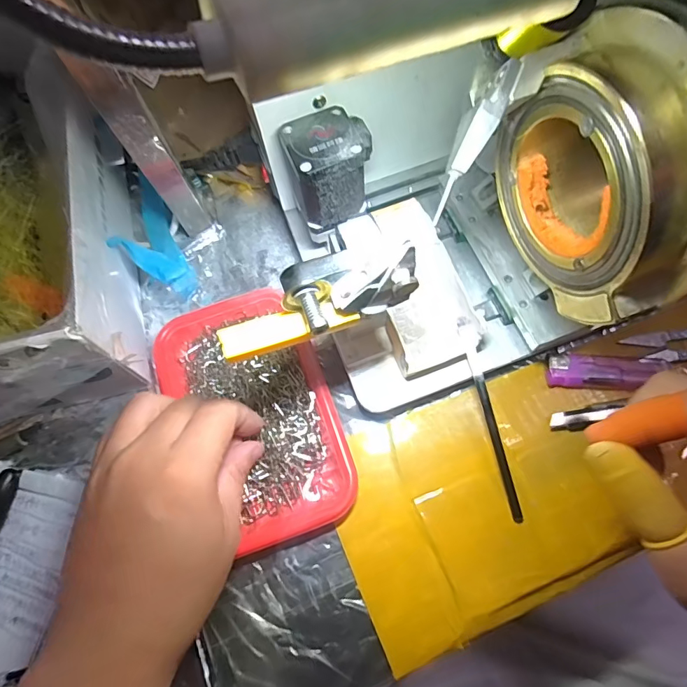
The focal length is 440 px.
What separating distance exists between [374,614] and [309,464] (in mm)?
95

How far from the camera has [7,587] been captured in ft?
0.917

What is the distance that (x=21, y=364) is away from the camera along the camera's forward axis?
0.754 feet

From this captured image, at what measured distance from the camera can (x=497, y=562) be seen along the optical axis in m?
0.268

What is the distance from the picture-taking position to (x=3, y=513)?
11.44 inches

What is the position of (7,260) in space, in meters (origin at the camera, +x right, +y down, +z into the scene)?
(-0.221, -0.054, 0.289)

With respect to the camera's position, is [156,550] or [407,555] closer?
[156,550]

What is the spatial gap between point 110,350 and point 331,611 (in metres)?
0.203

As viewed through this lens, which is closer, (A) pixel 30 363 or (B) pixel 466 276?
(A) pixel 30 363

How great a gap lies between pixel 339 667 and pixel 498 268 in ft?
0.869

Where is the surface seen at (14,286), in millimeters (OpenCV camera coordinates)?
(-218, -38, 292)

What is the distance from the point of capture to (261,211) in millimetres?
373

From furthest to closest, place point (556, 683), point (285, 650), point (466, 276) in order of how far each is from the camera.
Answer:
point (556, 683), point (466, 276), point (285, 650)

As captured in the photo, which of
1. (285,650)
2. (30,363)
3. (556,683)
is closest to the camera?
(30,363)

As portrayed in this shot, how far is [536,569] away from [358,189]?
0.845 ft

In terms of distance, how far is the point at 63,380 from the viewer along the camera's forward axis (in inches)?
9.99

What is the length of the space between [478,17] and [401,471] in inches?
9.89

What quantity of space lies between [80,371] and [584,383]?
31.8cm

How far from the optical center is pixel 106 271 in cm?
28.4

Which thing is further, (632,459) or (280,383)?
(280,383)

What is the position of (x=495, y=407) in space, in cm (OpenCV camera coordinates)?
(10.5, 4.4, 30.5)

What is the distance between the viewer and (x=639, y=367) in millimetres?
297

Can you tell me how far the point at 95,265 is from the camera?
264 mm
